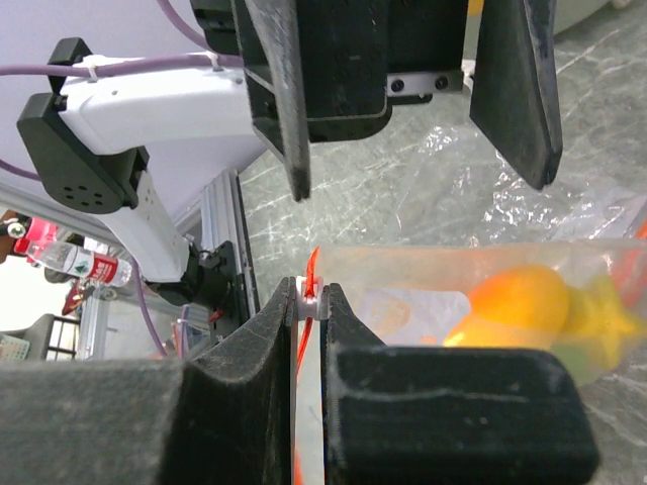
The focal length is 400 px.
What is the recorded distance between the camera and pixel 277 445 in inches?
2.53

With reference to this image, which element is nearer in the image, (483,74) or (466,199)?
(483,74)

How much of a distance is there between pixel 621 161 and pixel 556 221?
84mm

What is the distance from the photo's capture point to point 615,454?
1.028 ft

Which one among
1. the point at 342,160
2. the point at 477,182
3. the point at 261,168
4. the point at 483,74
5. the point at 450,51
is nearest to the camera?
the point at 483,74

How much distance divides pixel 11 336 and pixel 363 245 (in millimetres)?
2561

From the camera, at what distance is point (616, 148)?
399mm

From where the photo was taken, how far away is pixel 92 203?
36.9cm

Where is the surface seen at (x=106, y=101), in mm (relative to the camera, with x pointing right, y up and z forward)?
(-165, 102, 290)

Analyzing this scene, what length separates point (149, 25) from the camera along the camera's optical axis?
1.994ft

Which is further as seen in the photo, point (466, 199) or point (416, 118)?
point (416, 118)

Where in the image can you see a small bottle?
(73, 266)

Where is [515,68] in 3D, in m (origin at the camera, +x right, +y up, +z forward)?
(0.059, 0.055, 0.126)

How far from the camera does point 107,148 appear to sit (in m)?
0.322

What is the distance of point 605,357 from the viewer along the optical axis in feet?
1.075

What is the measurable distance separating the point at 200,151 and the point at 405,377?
845 millimetres

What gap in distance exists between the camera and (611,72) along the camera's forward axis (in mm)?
431

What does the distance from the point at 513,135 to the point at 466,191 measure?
14.59 inches
